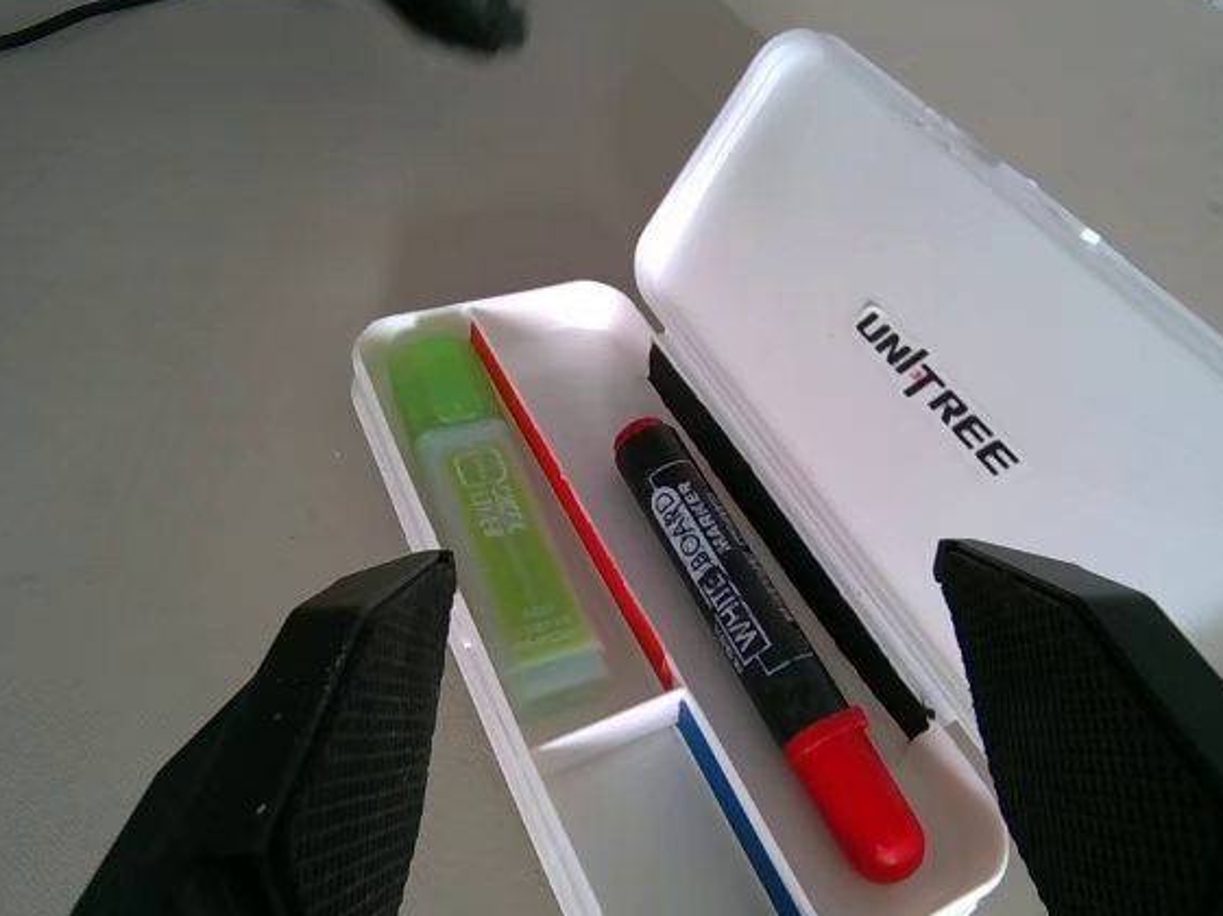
How long is it, the bright red cap at 849,784? 3.4 cm
From the image, estimate how long the red marker at 820,731 really is. 12.6 cm
How wide should I open the fingers to get around the stubby lime-green marker at 543,648? 2.5 cm
In three-dimensional space, how far apart are the red marker at 820,731 and the stubby lime-green marker at 543,648? 6.2 cm
How wide does the red marker at 820,731 measure? 1.8 cm
How far is the red marker at 820,731 from me, looking through this camera? 18.1 cm
What gripper opening do I need for the bright red cap at 849,784? 1.6 cm
